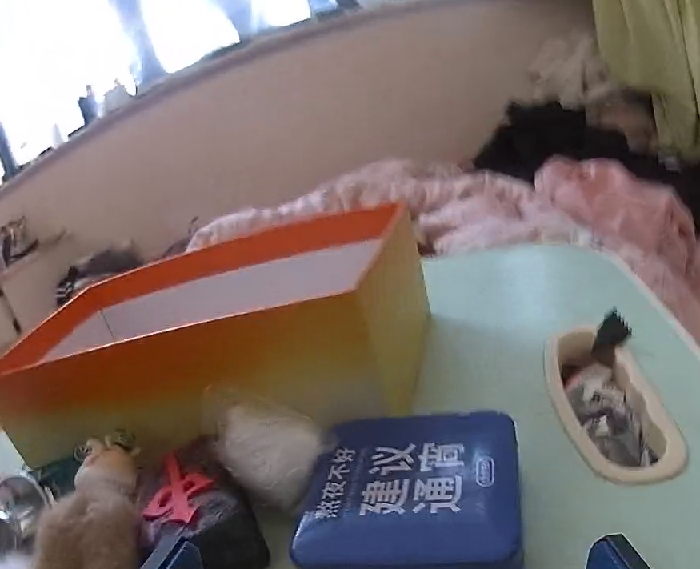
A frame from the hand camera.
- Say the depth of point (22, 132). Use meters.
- Around 1.431 m.
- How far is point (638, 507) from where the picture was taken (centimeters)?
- Close to 12.1 cm.
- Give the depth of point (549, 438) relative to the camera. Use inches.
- Looks like 6.4 in.
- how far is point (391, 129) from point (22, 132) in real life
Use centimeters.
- I'd say 127.7 cm.
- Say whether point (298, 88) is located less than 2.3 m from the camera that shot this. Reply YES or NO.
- YES
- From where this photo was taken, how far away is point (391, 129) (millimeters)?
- Around 1314 mm.
